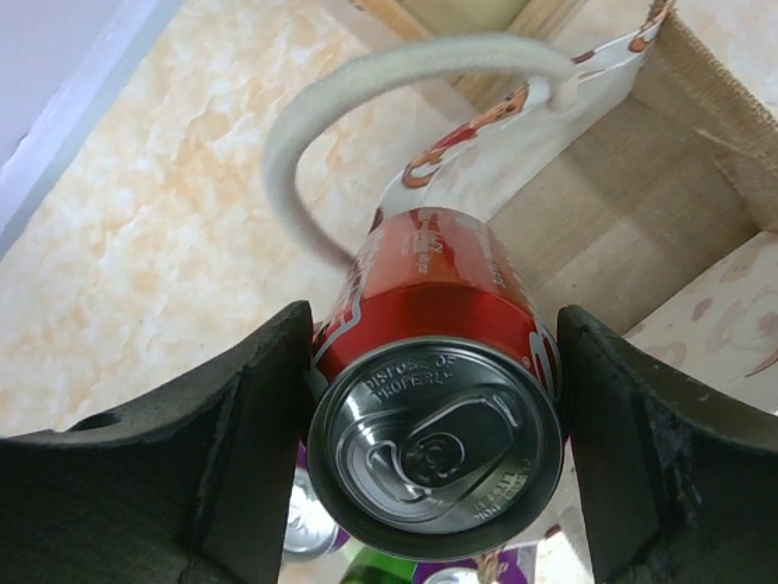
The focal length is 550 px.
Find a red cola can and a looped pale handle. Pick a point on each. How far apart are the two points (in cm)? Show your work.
Red cola can: at (436, 368), depth ≈ 10.8 cm
Looped pale handle: at (362, 80), depth ≈ 12.0 cm
Offset in the image plane ≈ 6.3 cm
Depth offset = 12.0 − 10.8 = 1.2 cm
Distance = √(offset in the image plane² + depth offset²) = √(6.3² + 1.2²) = 6.4 cm
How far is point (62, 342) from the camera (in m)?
0.46
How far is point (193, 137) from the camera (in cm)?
41.8
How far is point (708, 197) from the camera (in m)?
0.33
